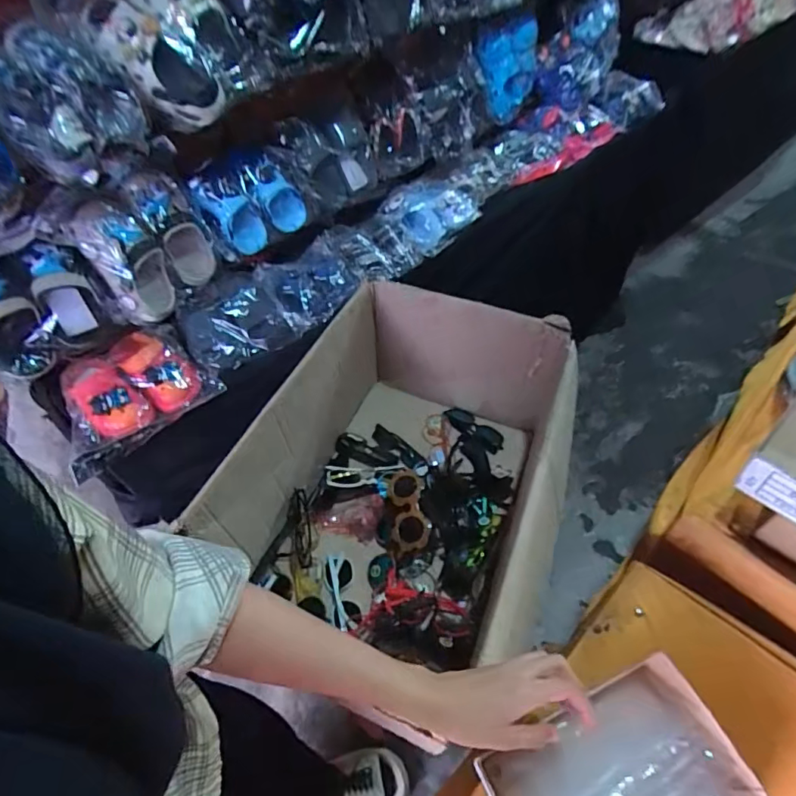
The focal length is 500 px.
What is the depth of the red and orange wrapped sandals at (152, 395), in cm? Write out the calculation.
Opposite edges: (75, 481), (223, 382)
Actual span ≈ 28.1 cm
Span in the image = √((223 − 75)² + (481 − 382)²) = 178 px
Distance = focal length × actual span ÷ span in the image = 500 × 28.1 ÷ 178 = 78.9 cm
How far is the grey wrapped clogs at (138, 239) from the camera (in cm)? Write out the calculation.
Opposite edges: (54, 188), (177, 307)
Actual span ≈ 27.1 cm
Span in the image = √((177 − 54)² + (307 − 188)²) = 171 px
Distance = focal length × actual span ÷ span in the image = 500 × 27.1 ÷ 171 = 79.2 cm
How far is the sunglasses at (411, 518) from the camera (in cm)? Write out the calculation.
Opposite edges: (397, 472), (415, 552)
Actual span ≈ 12.9 cm
Span in the image = √((415 − 397)² + (552 − 472)²) = 82 px
Distance = focal length × actual span ÷ span in the image = 500 × 12.9 ÷ 82 = 78.7 cm
